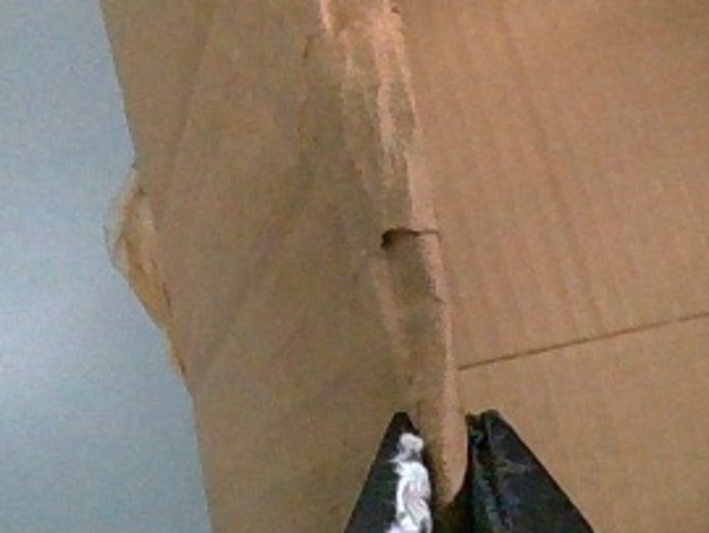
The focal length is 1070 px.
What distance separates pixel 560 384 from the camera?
0.968ft

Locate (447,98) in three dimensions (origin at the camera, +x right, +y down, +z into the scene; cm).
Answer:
(2.8, -5.0, 31.6)

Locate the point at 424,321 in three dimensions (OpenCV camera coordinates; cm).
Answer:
(0.6, 0.5, 9.4)

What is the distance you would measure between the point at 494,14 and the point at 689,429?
0.137m

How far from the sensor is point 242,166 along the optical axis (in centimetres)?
14.3

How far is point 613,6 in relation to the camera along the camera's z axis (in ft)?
1.113

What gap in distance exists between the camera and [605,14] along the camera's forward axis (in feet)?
1.108

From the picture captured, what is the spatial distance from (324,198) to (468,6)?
23.2cm

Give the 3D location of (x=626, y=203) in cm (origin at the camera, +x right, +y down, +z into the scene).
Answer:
(8.1, -1.9, 31.8)

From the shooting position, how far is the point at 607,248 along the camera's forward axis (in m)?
0.312

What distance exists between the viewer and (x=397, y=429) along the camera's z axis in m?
0.091

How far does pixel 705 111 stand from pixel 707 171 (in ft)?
0.069

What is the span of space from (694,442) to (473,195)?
3.64 inches

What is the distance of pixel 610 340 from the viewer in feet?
0.995

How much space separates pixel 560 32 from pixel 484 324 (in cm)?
10.1

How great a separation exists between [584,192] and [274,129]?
0.673 ft

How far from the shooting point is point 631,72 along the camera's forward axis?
1.093 ft

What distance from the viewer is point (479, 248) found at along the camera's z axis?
0.303 m
